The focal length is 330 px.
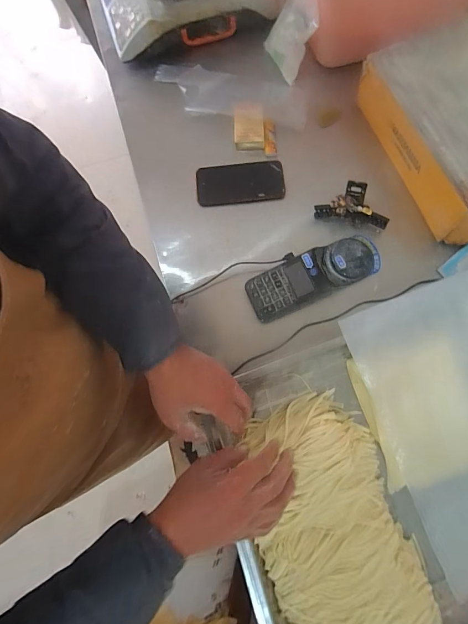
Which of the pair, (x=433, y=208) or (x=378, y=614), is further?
(x=433, y=208)

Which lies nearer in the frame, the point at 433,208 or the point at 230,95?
the point at 433,208

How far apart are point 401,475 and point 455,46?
67.4 cm

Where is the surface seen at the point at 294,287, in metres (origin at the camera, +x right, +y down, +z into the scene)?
(0.098, -0.044, 0.513)

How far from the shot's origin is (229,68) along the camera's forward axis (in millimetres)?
627

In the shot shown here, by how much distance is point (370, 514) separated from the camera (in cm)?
44.1

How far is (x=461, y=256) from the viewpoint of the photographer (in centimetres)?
50.5

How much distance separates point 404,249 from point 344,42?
0.426m

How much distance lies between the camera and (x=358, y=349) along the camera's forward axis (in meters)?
0.461

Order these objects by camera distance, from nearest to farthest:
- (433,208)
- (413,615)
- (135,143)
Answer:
1. (413,615)
2. (433,208)
3. (135,143)

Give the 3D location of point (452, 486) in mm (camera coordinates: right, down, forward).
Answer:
(311, 241, 461)

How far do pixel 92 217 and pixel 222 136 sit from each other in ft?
1.162

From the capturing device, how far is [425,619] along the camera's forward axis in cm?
41.9

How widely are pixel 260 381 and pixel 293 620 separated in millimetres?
282

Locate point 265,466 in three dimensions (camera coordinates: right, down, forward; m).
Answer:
(0.038, 0.165, 0.386)

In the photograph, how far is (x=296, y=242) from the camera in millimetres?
559

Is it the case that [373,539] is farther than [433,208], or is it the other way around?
[433,208]

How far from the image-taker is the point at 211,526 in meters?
0.365

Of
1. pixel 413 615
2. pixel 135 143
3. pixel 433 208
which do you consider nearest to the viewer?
pixel 413 615

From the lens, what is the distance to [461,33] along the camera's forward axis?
17.98 inches

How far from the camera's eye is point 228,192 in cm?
57.2

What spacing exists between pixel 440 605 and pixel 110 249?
23.33 inches

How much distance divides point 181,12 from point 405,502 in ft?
2.897
